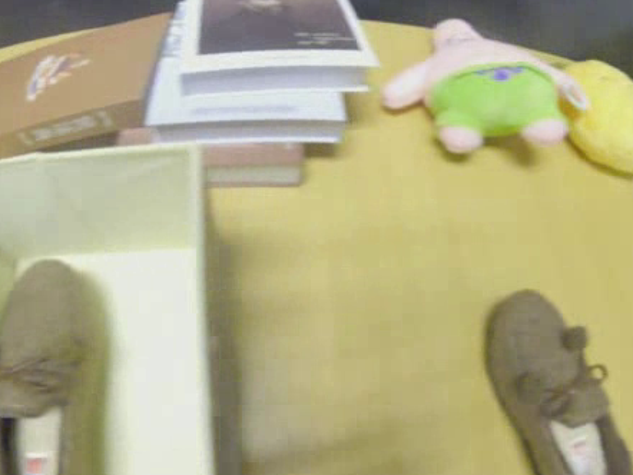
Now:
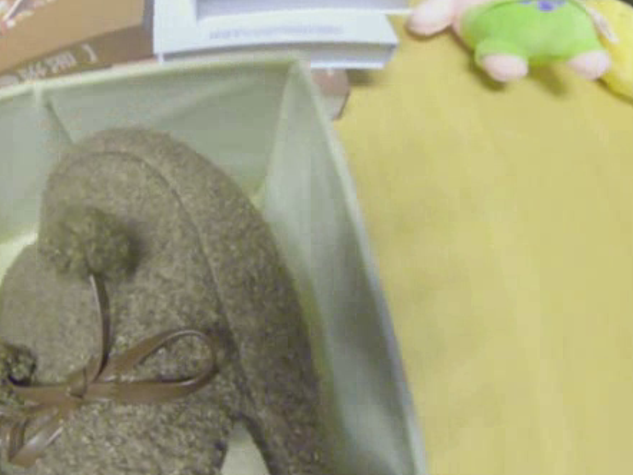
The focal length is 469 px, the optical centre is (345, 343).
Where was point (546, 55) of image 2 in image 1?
[501, 125]
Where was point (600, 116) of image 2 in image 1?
[570, 185]
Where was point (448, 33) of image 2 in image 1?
[420, 106]
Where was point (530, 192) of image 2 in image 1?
[472, 258]
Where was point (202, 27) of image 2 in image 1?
[185, 104]
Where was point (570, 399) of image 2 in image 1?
[482, 455]
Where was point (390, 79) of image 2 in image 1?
[353, 150]
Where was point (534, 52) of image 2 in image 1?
[488, 122]
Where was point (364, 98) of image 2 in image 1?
[324, 168]
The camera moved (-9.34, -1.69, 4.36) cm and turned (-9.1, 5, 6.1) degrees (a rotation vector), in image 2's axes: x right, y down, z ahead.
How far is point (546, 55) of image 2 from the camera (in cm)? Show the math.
Same point in image 1: (501, 125)
Lens distortion: too large to triangulate
Estimated depth ≈ 32.5 cm
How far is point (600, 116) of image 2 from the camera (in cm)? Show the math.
Same point in image 1: (570, 185)
Lens distortion: too large to triangulate
Estimated depth ≈ 42.5 cm
